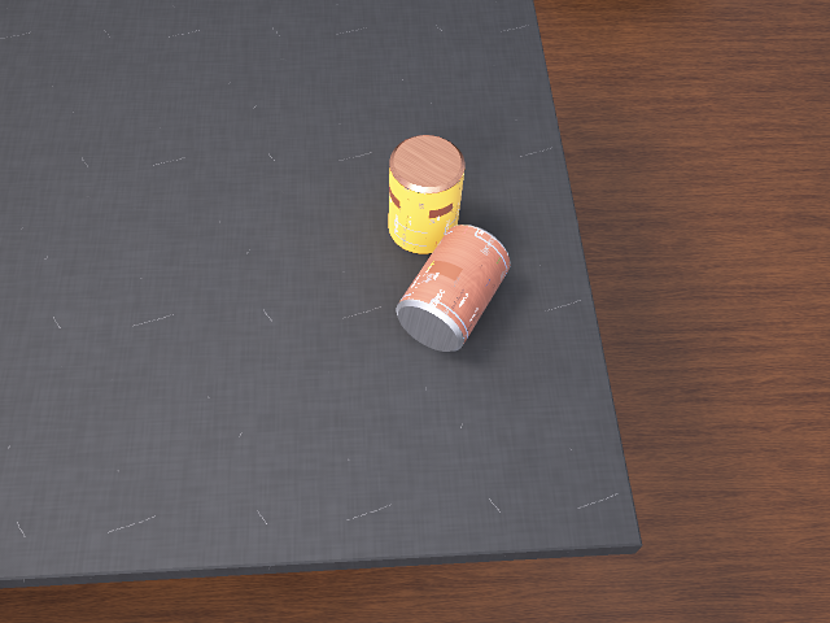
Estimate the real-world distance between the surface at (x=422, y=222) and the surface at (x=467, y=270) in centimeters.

Approx. 8 cm

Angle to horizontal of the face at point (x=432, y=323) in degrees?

Approx. 90 degrees

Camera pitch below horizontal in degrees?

Approx. 59 degrees

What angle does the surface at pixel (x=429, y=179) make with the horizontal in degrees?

Approx. 1 degree

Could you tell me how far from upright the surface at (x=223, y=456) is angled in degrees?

Approx. 90 degrees

